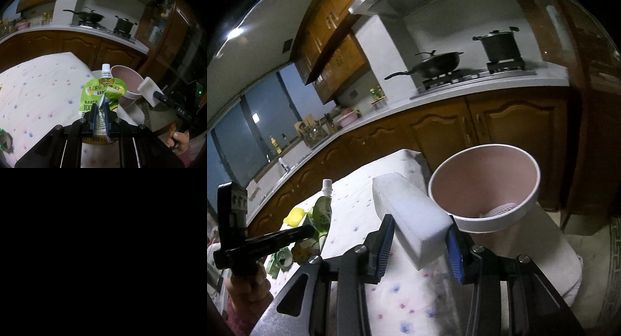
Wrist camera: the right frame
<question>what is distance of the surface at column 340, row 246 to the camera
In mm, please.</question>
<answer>285</answer>
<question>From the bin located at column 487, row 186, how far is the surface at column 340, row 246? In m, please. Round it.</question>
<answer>0.37</answer>
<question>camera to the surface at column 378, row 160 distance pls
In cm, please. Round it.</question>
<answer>58</answer>
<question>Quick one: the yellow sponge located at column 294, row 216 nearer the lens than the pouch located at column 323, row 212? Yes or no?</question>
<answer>No.</answer>
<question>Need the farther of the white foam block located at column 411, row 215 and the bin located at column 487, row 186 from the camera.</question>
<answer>bin</answer>
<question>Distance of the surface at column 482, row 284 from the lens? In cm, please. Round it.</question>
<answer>5</answer>
